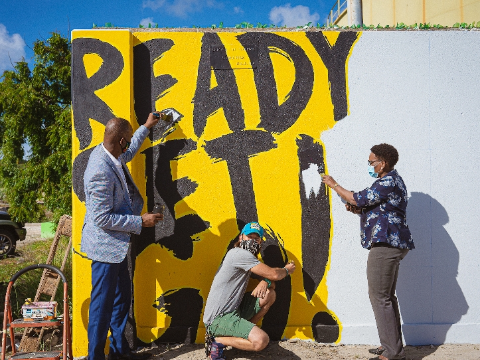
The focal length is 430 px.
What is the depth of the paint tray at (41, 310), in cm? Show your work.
Edge pixels: (22, 311), (55, 310)
Actual span ≈ 28.2 cm
Span in pixels = √((55 - 22)² + (311 - 310)²) = 33 px
Distance = focal length × actual span / span in pixels = 430 × 28.2 / 33 = 367.5 cm
